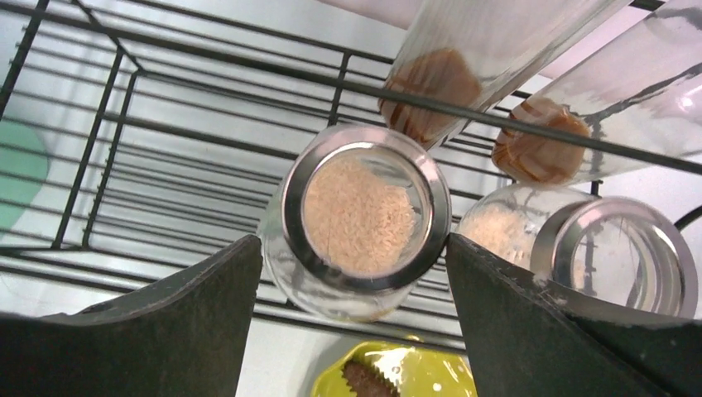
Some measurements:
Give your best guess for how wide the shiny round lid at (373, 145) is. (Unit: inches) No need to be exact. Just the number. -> 3
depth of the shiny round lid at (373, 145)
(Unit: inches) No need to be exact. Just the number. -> 6
